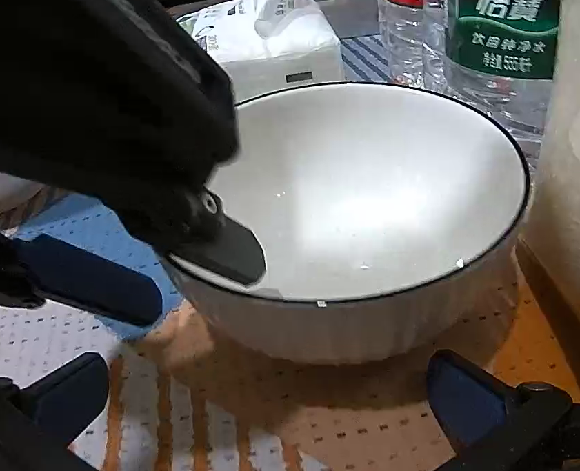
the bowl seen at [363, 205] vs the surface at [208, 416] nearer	the surface at [208, 416]
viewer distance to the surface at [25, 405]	0.09 metres
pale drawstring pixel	not in this picture
